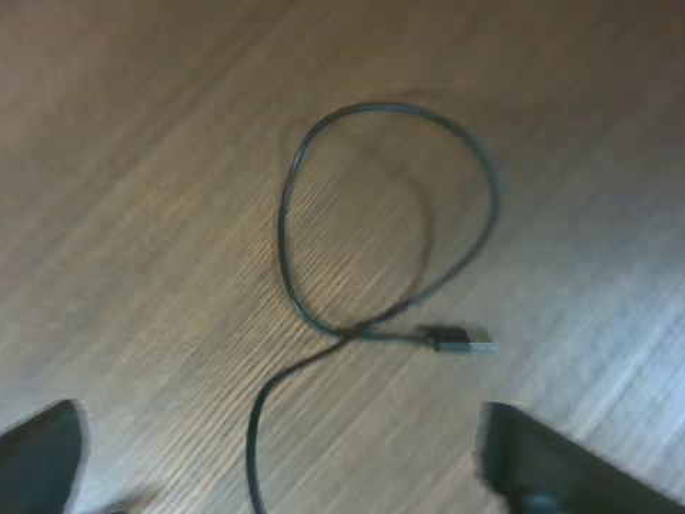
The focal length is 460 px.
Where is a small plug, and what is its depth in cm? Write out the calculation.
Position in the image: (451, 337)
Endpoints: (427, 339), (490, 339)
Apparent size = 490 - 427 = 63 px
Physical size: about 3.2 cm
Depth = focal length * physical size / apparent size = 460 * 3.2 / 63 = 23.4 cm
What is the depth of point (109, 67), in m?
0.251
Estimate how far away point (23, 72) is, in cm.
25.1
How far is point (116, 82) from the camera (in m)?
0.250
